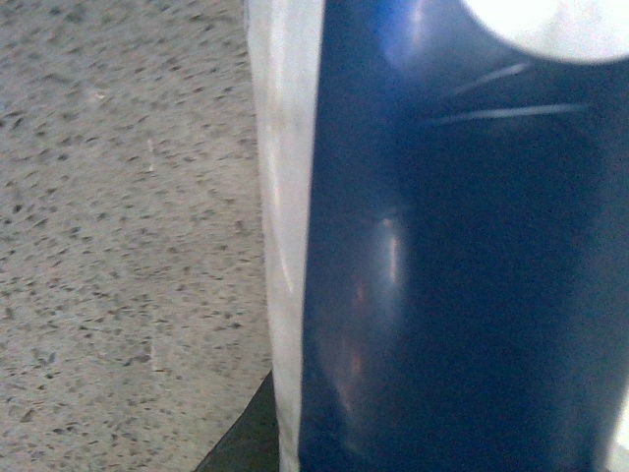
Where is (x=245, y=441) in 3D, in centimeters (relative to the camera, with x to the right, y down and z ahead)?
(-1.1, 3.1, 5.9)

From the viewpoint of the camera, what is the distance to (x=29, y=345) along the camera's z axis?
10.8cm

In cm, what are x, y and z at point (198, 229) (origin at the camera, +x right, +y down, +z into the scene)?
(-3.5, -0.3, 11.8)

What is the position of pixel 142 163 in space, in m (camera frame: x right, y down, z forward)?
(-0.048, -0.021, 0.108)

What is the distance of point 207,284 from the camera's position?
0.404 ft

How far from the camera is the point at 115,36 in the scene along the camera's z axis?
0.10m

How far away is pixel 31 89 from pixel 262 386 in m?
0.09

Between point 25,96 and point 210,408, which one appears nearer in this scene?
point 25,96

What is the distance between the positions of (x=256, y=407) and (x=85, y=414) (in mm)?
81

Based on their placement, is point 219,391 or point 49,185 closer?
point 49,185

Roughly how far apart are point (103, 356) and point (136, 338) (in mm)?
10

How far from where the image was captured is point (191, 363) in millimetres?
126

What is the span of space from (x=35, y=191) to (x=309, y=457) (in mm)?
93

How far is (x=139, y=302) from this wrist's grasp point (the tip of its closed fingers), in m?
0.06

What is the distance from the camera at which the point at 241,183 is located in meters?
0.12

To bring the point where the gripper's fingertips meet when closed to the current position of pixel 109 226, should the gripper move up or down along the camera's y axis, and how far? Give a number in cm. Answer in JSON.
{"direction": "up", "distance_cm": 2.6}

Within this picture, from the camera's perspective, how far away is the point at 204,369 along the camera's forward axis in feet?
0.42

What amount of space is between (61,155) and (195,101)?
37mm

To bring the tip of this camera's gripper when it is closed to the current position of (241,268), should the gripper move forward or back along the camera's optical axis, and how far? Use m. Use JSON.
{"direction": "forward", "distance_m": 0.026}

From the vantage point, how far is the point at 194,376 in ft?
0.42

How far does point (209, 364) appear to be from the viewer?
5.07 inches

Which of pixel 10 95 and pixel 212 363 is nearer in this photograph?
pixel 10 95

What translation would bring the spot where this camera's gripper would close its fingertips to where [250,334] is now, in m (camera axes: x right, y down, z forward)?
(-0.030, 0.009, 0.032)

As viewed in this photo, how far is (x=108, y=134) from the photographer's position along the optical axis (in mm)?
103

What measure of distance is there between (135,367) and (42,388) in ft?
0.08
